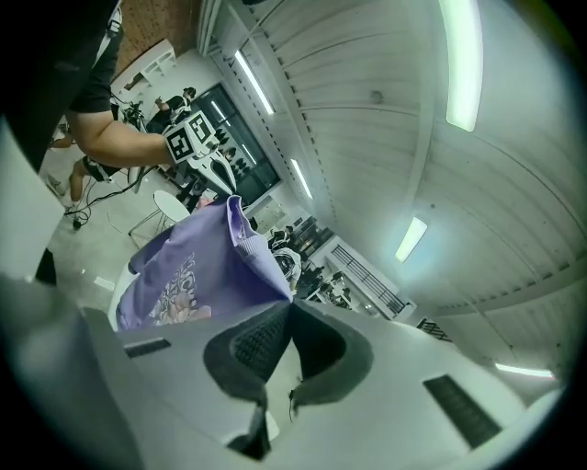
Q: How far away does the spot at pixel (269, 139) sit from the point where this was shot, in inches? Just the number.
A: 139.0
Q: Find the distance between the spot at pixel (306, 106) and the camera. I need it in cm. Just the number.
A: 168.6
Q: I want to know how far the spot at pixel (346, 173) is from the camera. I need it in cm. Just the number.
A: 226.0
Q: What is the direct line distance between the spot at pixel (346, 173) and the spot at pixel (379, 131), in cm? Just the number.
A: 108.6
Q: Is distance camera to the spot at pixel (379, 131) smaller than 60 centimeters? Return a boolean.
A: false
